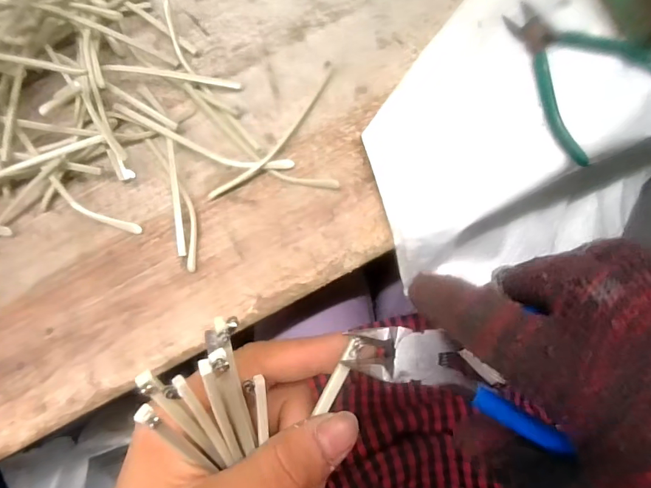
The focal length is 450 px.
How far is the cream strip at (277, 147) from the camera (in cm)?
33.7
